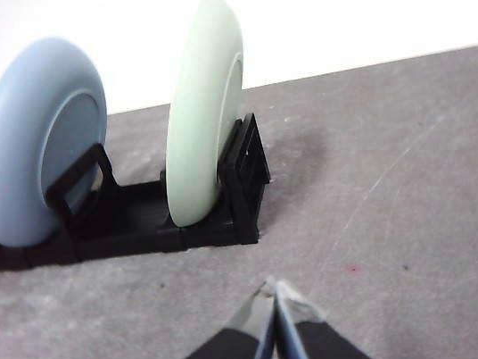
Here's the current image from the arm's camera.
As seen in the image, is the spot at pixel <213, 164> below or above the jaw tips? Above
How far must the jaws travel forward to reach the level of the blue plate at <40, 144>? Approximately 21 cm
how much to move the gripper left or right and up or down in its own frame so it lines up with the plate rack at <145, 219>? Left 14 cm; down 9 cm
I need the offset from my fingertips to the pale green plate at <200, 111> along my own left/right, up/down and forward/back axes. Left 5 cm; up 4 cm; forward 17 cm
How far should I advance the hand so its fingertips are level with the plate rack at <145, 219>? Approximately 28 cm
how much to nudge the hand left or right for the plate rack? Left 14 cm
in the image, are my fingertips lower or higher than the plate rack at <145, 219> Lower
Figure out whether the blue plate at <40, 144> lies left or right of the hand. Left
